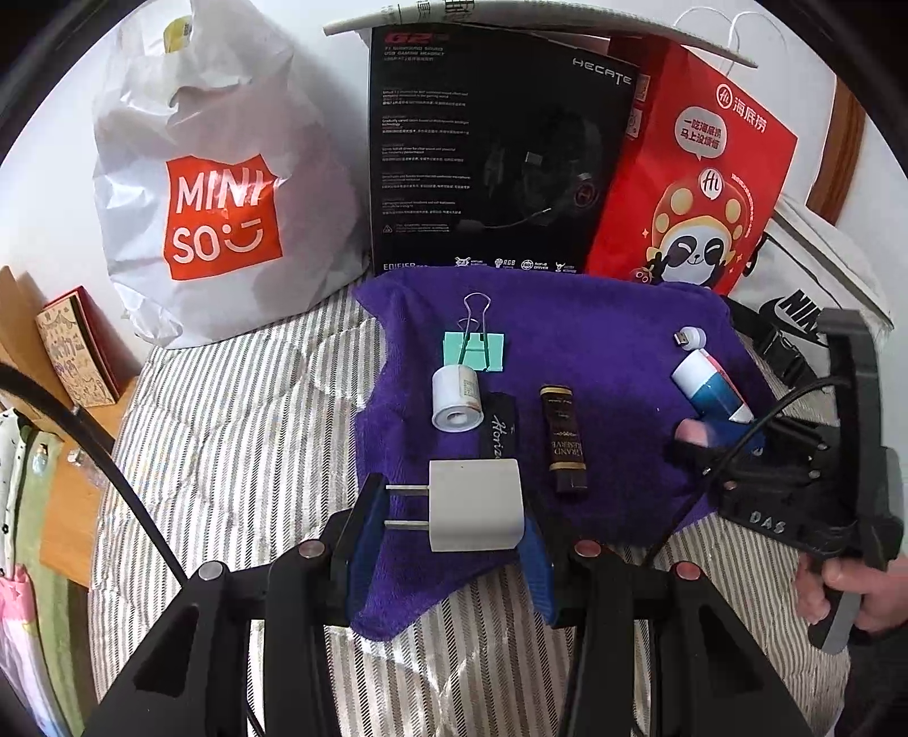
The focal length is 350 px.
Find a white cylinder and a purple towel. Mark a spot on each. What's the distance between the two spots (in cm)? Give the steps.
White cylinder: at (455, 385), depth ≈ 20.0 cm
Purple towel: at (594, 336), depth ≈ 27.4 cm
Difference in the image plane ≈ 12.7 cm
Depth difference = 27.4 - 20.0 = 7.4 cm
Total distance = √(difference in the image plane² + depth difference²) = √(12.7² + 7.4²) = 14.7 cm
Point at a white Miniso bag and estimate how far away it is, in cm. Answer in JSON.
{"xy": [225, 198], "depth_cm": 14.8}
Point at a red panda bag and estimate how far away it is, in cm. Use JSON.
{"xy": [704, 160], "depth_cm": 20.0}
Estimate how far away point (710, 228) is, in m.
0.254
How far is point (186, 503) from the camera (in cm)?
17.0
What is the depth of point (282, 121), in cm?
13.2
